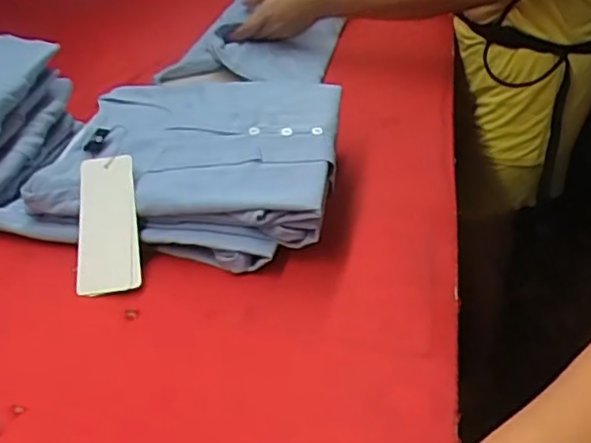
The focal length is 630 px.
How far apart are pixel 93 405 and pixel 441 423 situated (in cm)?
24.0

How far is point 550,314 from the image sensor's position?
1.80 metres

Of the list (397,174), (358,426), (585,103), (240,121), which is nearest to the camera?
(358,426)

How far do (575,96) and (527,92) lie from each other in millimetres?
91

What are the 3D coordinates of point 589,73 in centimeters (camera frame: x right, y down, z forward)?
(49.1, -24.7, 102.4)

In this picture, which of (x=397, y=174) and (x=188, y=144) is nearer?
(x=188, y=144)

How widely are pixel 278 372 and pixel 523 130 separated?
0.75m

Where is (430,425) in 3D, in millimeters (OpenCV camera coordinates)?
(94, 141, 430)

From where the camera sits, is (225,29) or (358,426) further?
(225,29)

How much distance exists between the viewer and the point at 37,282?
1.729ft

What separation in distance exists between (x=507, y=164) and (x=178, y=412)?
81.4cm

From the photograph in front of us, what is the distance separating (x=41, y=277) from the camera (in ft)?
1.75

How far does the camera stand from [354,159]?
0.68 meters

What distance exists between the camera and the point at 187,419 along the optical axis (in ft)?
1.43

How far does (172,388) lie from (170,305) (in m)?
0.08

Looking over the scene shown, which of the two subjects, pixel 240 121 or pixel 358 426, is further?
pixel 240 121

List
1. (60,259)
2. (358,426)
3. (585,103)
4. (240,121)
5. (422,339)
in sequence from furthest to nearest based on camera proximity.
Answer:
(585,103)
(240,121)
(60,259)
(422,339)
(358,426)

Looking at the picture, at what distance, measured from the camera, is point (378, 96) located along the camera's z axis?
1.03 m

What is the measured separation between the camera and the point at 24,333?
0.48m

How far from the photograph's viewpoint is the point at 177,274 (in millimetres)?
542

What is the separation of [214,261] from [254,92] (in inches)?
7.84

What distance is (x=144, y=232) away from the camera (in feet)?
1.80

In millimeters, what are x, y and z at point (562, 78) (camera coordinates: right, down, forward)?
(433, -232, 1000)
